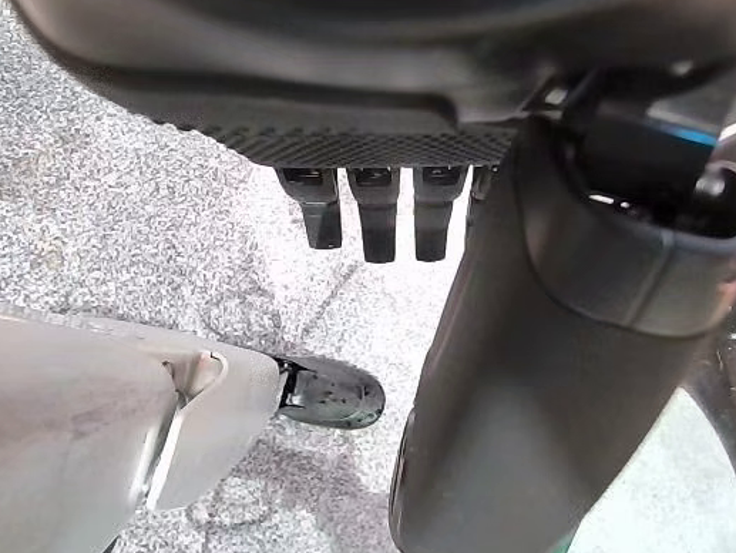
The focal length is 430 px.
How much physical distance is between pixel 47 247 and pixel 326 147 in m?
0.485

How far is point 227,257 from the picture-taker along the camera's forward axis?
487mm

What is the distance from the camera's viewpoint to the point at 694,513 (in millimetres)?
507

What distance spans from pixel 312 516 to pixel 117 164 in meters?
0.424

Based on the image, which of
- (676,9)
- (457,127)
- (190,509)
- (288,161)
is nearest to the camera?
(676,9)

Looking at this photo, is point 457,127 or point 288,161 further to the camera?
point 288,161

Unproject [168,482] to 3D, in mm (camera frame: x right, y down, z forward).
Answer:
(-69, 72, 155)

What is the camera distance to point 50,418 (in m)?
0.093

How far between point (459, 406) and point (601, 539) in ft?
1.882

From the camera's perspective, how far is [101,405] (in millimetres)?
110

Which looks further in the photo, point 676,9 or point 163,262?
point 163,262

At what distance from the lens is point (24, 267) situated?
1.483ft

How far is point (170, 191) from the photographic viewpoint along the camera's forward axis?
0.495 meters

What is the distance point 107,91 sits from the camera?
6.0 centimetres

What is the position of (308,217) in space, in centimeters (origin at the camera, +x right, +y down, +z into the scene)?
(-2.2, -2.2, 16.4)

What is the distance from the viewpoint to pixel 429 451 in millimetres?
70

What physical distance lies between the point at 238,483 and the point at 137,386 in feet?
1.213

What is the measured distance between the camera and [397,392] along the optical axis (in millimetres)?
484

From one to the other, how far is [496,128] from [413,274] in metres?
0.454

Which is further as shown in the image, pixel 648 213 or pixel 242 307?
pixel 242 307

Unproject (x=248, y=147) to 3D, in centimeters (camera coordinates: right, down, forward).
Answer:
(-2.3, -2.5, 8.8)

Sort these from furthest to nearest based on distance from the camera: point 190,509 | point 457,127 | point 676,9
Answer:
point 190,509, point 457,127, point 676,9

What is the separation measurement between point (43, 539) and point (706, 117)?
0.133 metres
